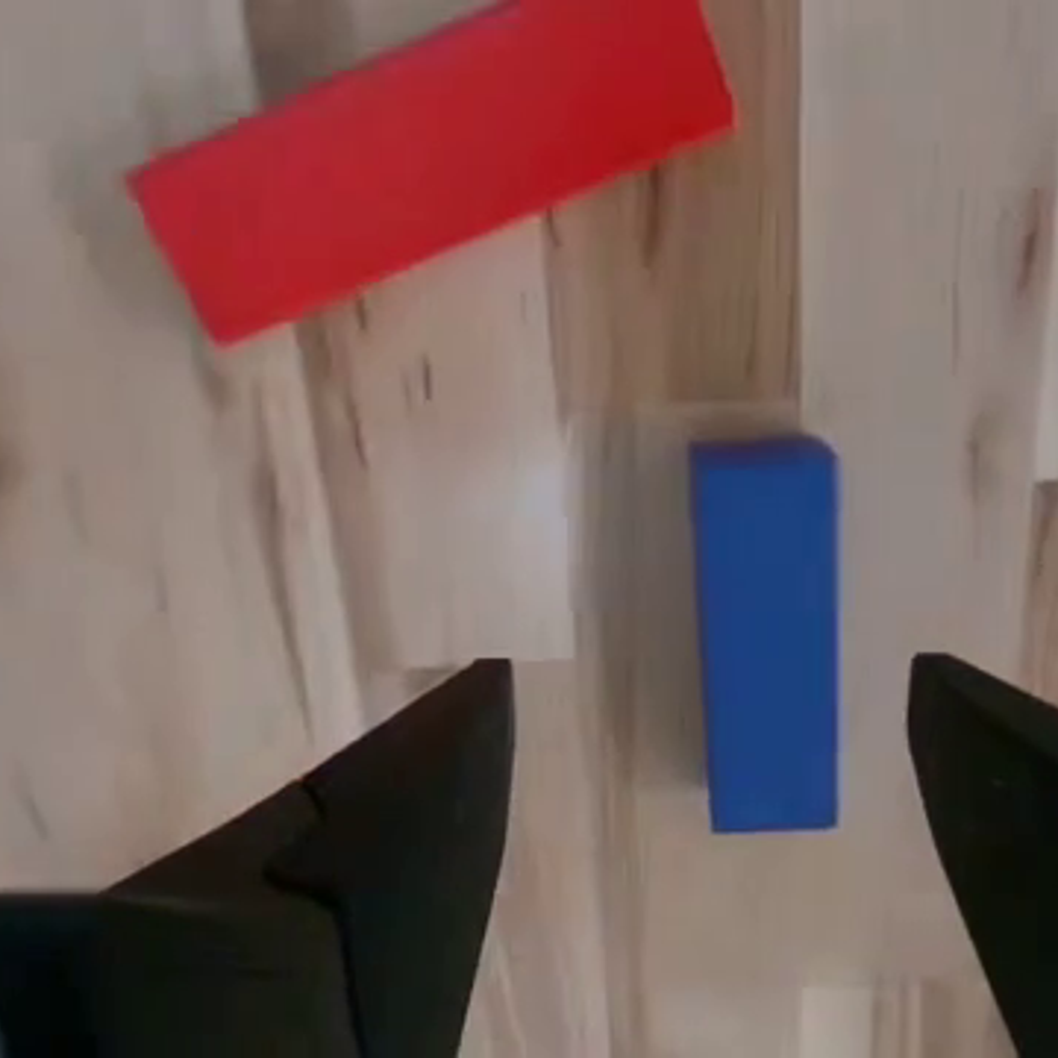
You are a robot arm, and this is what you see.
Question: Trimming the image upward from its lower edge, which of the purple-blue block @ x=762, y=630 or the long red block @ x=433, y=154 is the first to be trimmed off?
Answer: the purple-blue block

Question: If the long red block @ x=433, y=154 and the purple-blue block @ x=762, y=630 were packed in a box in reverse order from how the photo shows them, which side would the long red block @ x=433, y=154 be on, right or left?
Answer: right

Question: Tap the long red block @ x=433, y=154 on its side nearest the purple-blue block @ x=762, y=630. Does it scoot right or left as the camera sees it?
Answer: left

